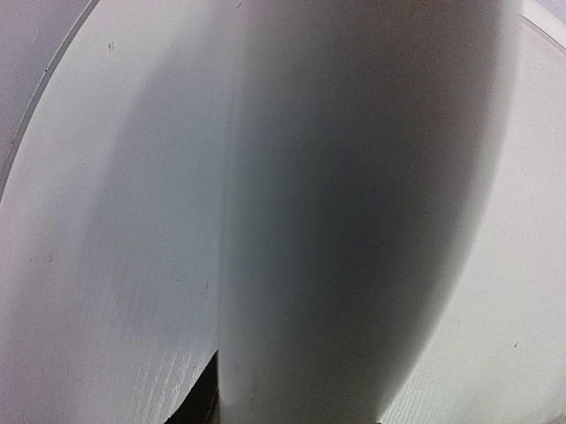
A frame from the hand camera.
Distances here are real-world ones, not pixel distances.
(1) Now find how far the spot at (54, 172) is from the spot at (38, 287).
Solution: The distance is about 6.2 cm.
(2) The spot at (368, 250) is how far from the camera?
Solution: About 14.2 cm from the camera.
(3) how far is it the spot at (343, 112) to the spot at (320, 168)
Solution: Around 3.2 cm.
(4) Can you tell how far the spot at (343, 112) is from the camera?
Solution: 14.6 cm from the camera.
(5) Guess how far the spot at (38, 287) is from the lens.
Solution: I'd estimate 12.1 cm.
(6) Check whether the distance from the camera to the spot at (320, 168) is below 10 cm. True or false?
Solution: False
